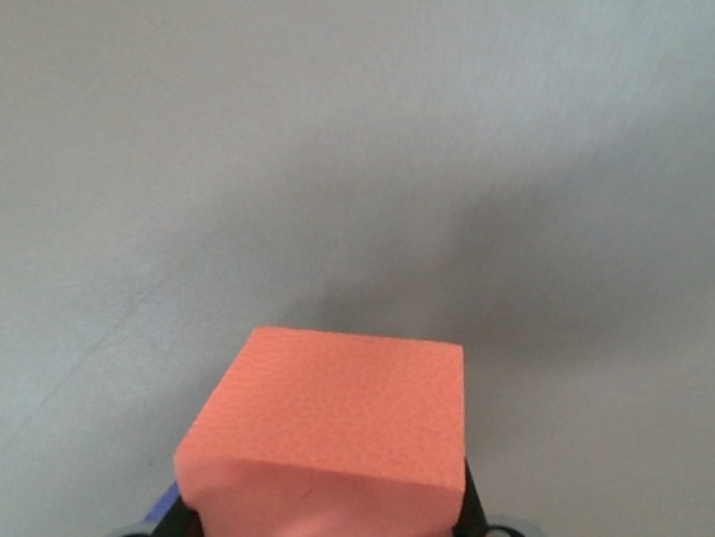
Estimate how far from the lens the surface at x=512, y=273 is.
25.0 cm
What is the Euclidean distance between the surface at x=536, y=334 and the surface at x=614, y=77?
10.7 cm
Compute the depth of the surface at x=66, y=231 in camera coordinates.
28.2 cm
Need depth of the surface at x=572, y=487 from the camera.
26.4 cm
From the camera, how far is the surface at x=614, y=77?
22.8 cm
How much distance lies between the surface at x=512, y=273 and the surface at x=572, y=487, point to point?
10.0 cm
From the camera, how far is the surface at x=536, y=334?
25.3 cm
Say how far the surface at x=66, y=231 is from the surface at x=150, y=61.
8.8 cm
